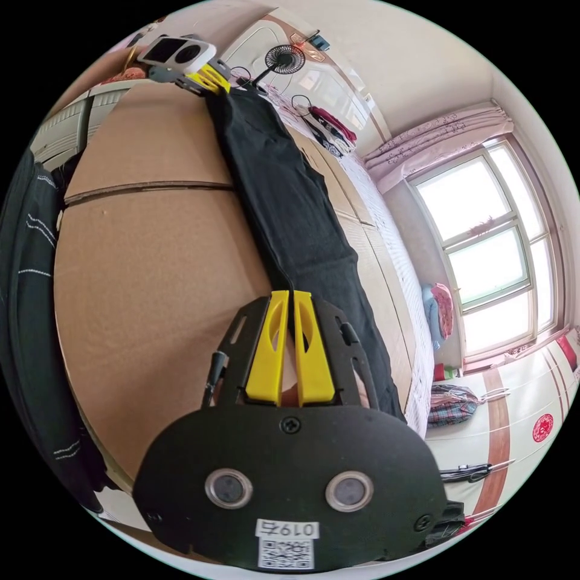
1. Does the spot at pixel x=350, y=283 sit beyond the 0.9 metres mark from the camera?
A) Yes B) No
B) No
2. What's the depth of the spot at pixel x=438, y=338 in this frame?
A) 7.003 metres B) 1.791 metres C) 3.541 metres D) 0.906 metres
B) 1.791 metres
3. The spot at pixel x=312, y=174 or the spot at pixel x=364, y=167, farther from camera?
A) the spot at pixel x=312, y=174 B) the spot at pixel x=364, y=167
B) the spot at pixel x=364, y=167
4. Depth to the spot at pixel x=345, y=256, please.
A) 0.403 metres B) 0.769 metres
A) 0.403 metres
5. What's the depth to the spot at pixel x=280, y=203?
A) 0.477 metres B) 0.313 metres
B) 0.313 metres
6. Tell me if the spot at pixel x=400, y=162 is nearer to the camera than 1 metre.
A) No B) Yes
A) No
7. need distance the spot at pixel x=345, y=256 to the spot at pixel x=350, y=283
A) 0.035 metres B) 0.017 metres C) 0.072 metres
C) 0.072 metres
